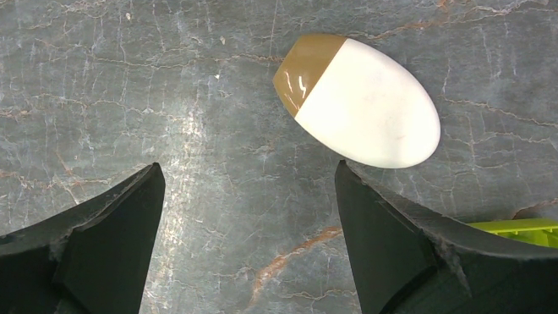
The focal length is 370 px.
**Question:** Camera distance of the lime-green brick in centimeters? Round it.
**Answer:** around 19 centimetres

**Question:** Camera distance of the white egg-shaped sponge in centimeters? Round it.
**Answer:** around 20 centimetres

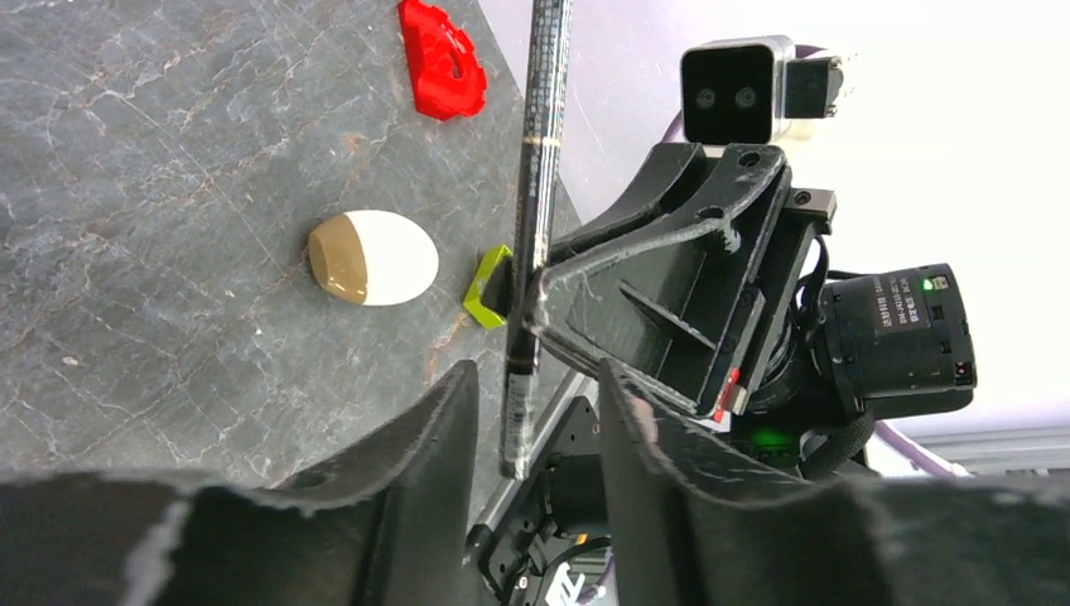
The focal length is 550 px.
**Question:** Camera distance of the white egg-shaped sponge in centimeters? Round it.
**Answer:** around 33 centimetres

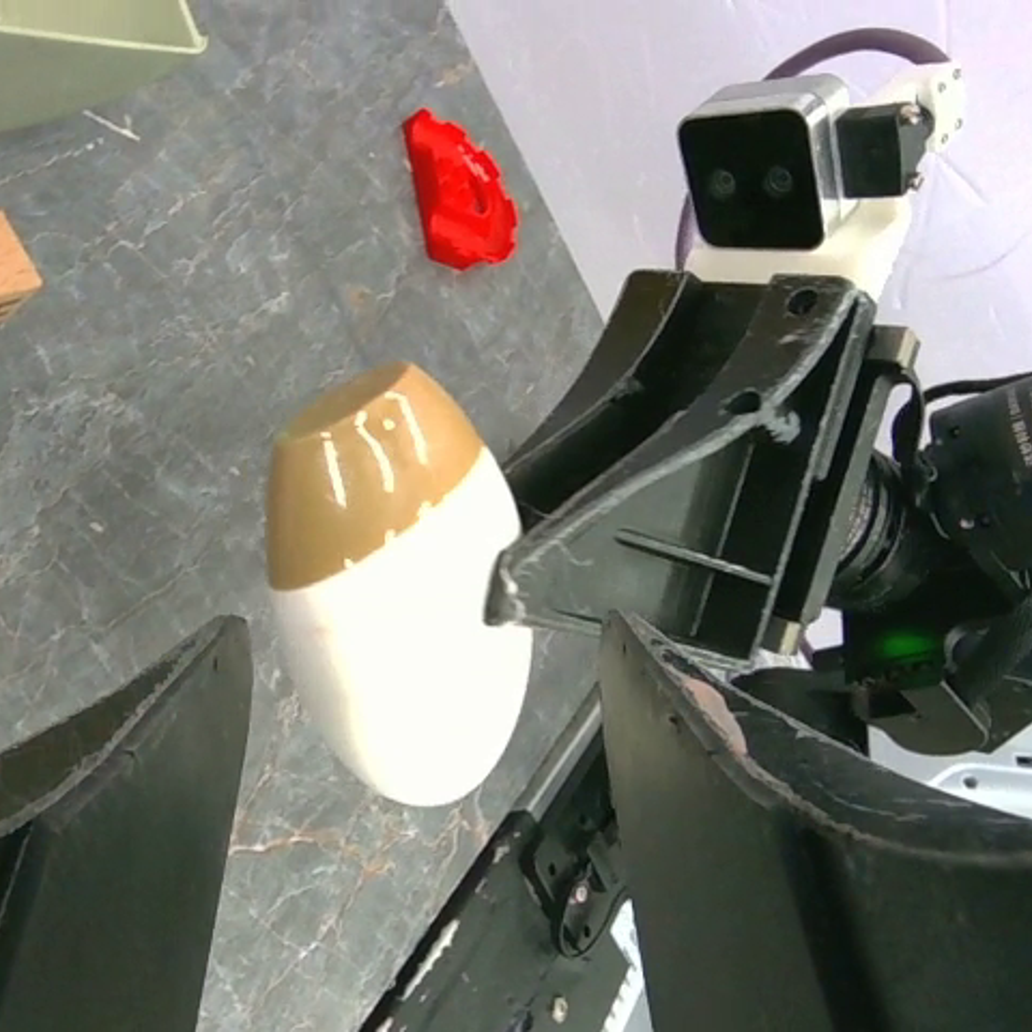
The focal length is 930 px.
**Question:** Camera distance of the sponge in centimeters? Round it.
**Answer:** around 18 centimetres

